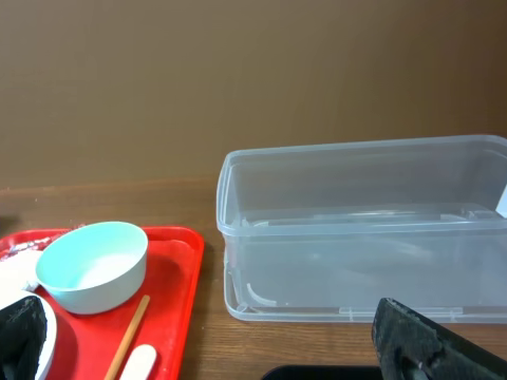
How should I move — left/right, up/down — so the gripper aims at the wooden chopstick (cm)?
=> left 7.5 cm, then down 18.1 cm
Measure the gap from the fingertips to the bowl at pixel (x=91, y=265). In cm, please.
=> ~34.0 cm
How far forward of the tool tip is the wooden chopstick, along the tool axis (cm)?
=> ~15.0 cm
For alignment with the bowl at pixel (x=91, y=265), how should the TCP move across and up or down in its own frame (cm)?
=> left 14.0 cm, then down 17.7 cm
